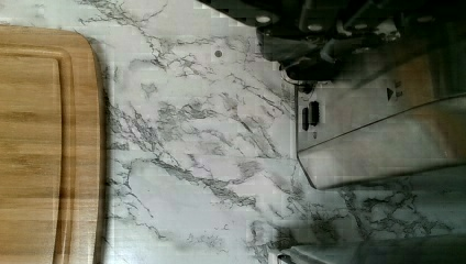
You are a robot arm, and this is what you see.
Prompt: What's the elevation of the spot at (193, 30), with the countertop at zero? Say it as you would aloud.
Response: Zero centimetres

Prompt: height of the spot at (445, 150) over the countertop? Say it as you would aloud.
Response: Fifteen centimetres

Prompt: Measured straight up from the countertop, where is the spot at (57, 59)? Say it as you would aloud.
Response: Two centimetres

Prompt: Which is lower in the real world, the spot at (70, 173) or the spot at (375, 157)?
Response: The spot at (70, 173)

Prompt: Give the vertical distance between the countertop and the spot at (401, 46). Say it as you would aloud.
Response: Fifteen centimetres

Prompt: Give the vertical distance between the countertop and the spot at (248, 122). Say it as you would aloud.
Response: Zero centimetres

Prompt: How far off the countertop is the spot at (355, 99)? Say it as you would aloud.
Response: Twelve centimetres

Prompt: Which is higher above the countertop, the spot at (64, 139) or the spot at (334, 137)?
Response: The spot at (334, 137)

